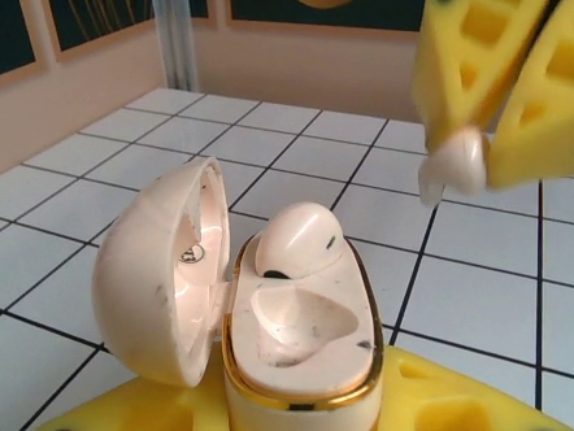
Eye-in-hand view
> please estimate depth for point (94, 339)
395 mm
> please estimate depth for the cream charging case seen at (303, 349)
73 mm
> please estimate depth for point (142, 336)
64 mm
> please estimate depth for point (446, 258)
464 mm
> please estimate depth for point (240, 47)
833 mm
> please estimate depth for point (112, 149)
667 mm
